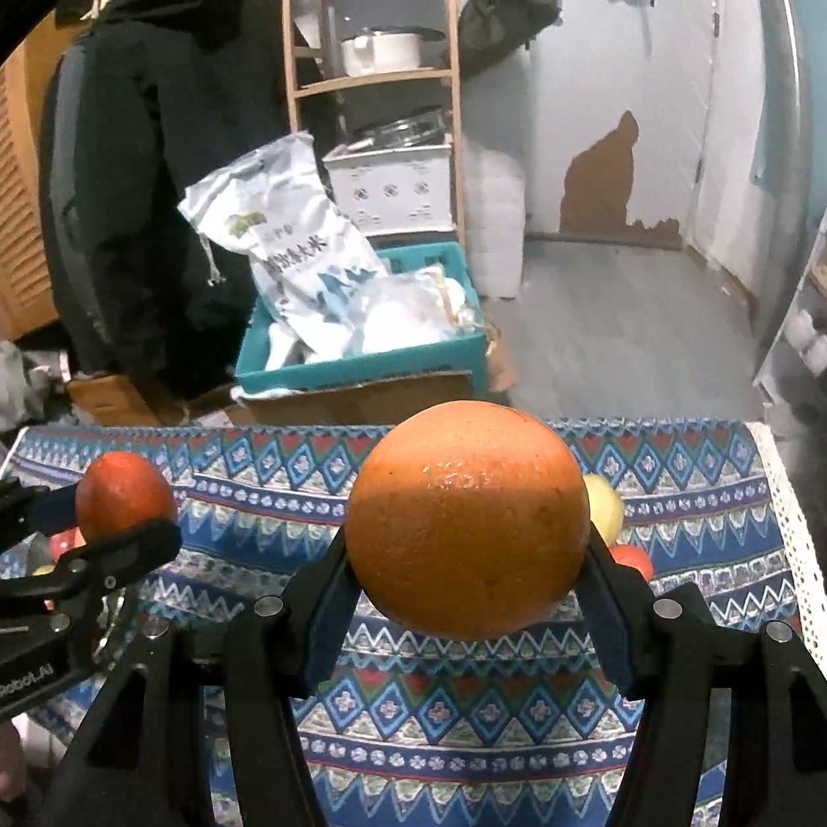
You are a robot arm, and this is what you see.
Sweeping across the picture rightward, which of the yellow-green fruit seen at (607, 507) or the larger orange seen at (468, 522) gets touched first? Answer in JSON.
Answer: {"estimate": "the larger orange"}
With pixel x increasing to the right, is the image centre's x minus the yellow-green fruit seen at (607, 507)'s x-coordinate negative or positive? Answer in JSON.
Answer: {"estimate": "negative"}
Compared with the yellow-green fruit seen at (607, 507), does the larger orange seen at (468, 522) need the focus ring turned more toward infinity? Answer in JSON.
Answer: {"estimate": "no"}
